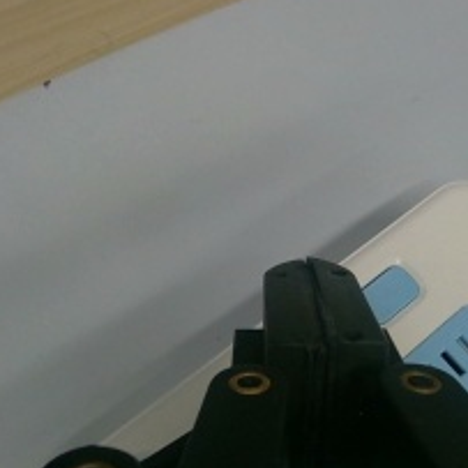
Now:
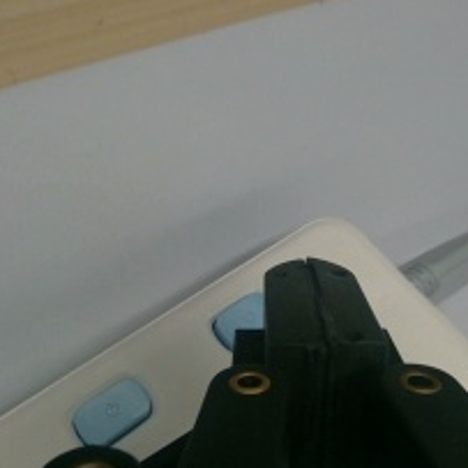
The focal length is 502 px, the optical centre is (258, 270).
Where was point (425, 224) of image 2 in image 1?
out of view
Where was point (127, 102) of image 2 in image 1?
[230, 61]
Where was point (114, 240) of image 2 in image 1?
[233, 208]
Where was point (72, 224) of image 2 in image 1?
[192, 194]
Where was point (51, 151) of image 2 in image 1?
[162, 118]
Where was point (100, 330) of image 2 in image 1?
[230, 299]
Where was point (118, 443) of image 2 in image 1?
hidden
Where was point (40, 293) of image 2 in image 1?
[170, 265]
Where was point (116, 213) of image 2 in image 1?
[232, 180]
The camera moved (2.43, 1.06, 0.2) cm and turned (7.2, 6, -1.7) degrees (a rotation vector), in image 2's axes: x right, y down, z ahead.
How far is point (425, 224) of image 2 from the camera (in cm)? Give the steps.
In image 1: out of view, so can't triangulate
Depth: about 20.4 cm
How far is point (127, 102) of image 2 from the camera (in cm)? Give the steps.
In image 1: (230, 61)
Lens distortion: small
With the camera's turn undone = (230, 61) rotated by (-7.2, -6, 1.7) degrees = (184, 129)
Parallax in x = 184 - 127 = 57 px
Pixels from centre = 184 - 258 = -74 px
Depth = (focal length * move right - pixels from centre * move ahead) / parallax = (502 * 2.43 - (-74) * 0.2) / 57 = (1219.86 - (-14.8)) / 57 = 1234.66 / 57 = 21.7 cm
